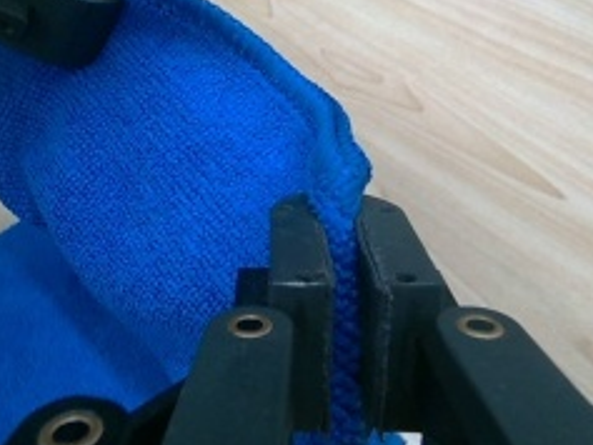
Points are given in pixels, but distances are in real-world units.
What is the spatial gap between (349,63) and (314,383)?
8.69 inches

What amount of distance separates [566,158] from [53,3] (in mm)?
215

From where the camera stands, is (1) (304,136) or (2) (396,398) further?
(1) (304,136)

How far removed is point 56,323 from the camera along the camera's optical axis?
183 mm

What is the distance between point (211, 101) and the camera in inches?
4.26

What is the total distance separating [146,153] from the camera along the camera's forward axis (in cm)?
11.2

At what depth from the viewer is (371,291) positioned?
77mm

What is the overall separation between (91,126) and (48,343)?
94mm

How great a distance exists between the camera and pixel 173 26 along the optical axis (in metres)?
0.11

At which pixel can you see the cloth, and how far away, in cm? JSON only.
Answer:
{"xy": [168, 156], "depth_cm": 10.9}

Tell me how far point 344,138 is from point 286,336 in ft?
0.14

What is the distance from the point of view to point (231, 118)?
10.6 centimetres

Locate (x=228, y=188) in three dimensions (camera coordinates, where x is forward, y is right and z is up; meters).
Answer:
(0.102, -0.013, 0.006)

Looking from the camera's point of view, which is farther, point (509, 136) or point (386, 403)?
point (509, 136)

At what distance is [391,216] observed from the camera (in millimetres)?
91

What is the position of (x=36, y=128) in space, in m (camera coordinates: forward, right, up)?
(0.125, -0.061, 0.022)

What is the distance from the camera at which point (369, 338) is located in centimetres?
7.9

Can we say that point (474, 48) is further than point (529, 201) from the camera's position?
Yes
